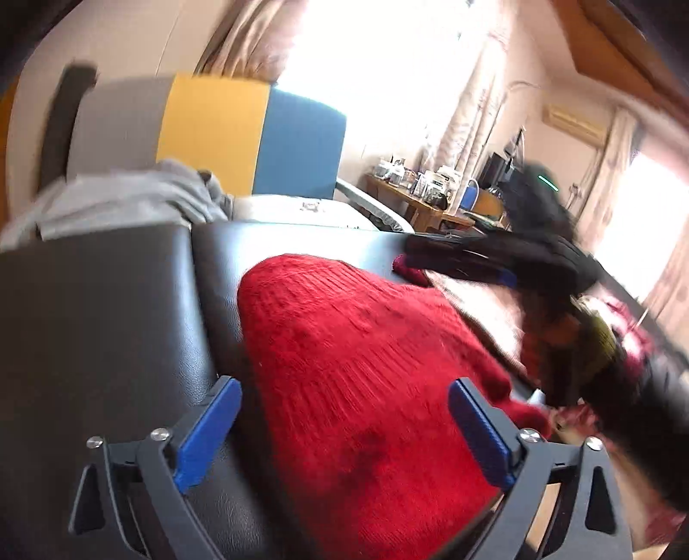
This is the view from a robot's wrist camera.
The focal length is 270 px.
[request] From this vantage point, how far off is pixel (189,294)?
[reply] approximately 10.8 inches
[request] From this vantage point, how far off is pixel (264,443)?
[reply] approximately 6.9 inches
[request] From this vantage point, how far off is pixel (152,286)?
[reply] approximately 10.2 inches
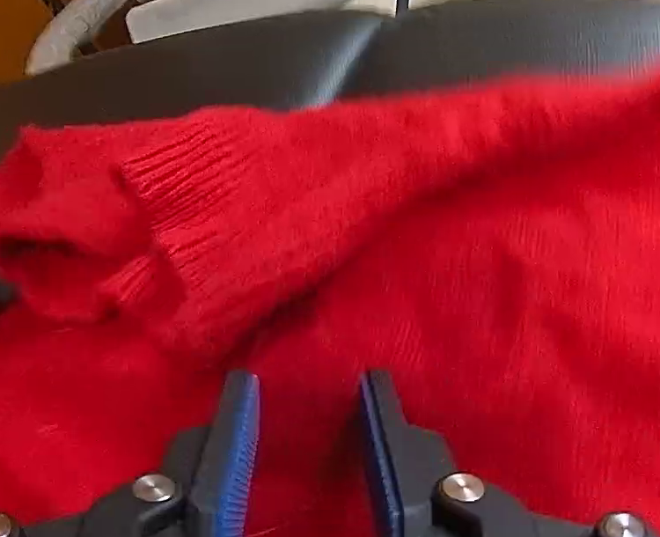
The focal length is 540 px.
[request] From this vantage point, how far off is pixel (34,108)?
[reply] approximately 16.8 inches
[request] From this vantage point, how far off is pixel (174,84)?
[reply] approximately 12.9 inches
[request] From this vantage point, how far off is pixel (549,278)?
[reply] approximately 5.2 inches
